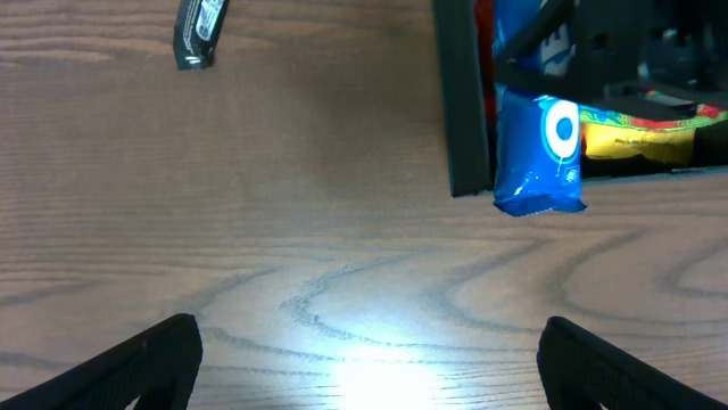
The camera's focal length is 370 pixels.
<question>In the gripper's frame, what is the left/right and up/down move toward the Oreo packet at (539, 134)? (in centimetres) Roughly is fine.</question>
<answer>The gripper should go 9 centimetres right and 2 centimetres up.</answer>
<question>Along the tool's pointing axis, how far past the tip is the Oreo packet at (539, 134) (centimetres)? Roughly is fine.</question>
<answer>I'd say 12 centimetres.</answer>
